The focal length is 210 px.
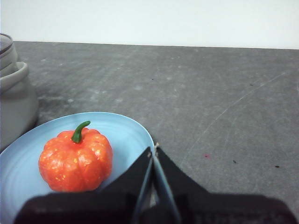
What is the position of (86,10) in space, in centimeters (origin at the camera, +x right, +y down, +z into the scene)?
(-23.3, -35.8, 74.7)

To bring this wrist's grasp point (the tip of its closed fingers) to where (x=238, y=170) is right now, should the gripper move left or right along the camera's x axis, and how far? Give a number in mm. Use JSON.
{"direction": "right", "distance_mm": 109}

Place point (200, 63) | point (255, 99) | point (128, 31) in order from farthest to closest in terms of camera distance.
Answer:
point (128, 31) → point (200, 63) → point (255, 99)

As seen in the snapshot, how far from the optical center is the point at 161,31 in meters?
0.730

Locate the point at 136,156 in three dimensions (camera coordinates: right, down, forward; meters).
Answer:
(-0.023, 0.063, 0.292)

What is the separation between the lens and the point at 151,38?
751mm

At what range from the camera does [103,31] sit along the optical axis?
778 millimetres

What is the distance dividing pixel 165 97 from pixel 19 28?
762 millimetres

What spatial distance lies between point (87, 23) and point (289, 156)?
29.59 inches

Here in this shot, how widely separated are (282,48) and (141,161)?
730 mm

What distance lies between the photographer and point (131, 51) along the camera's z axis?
0.704 metres

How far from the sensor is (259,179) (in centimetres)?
25.9

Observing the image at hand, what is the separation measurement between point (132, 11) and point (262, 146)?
0.609m

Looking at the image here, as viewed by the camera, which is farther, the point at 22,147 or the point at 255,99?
the point at 255,99

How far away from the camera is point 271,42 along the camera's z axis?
66.3cm

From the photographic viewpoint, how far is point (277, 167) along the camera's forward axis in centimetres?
27.2

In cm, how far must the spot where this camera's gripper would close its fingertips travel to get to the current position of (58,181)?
13.6

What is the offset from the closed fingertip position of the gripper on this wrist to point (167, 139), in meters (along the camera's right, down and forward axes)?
(0.022, 0.018, 0.191)

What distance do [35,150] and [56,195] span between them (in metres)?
0.293

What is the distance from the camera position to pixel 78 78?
1.751 feet

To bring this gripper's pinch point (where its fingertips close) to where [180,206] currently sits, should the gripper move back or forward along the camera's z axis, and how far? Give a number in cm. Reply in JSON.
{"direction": "back", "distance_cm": 6.9}

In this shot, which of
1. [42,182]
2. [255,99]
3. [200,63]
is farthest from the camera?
[200,63]

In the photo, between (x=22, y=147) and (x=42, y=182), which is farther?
(x=22, y=147)

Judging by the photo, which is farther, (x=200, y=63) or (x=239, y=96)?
(x=200, y=63)

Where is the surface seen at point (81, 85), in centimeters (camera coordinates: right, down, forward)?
(-16.7, -6.1, 49.6)

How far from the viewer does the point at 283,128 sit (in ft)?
1.101

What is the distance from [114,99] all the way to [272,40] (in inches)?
21.31
